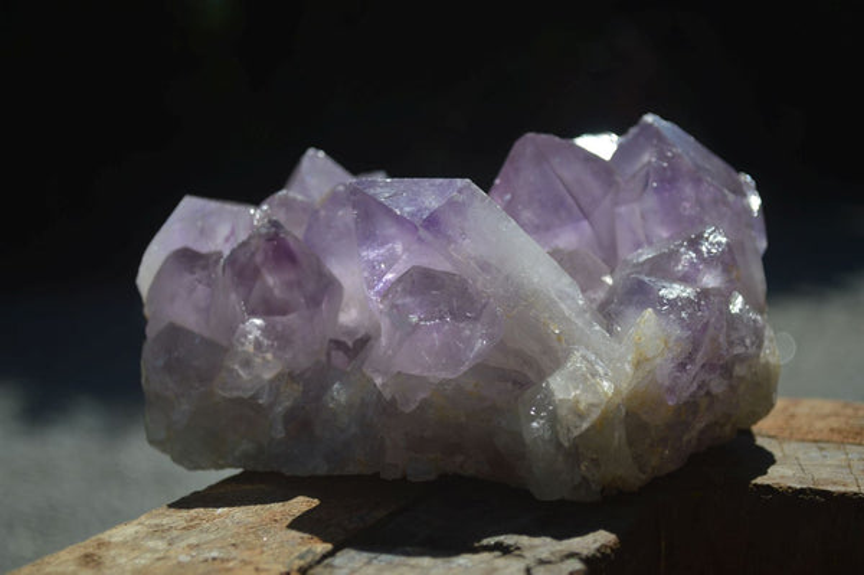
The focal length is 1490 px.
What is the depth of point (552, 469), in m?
0.267
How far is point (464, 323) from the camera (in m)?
0.272
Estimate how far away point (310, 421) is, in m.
0.295
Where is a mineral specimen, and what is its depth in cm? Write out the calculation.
Pixel: (467, 317)
Edge pixels: (147, 343), (761, 296)
Size in the image = √((761 - 147)² + (343 - 296)²) = 616 px
Real size ≈ 12.0 cm
Distance from the camera = focal length × real size / size in the image = 1490 × 12.0 / 616 = 29.0 cm
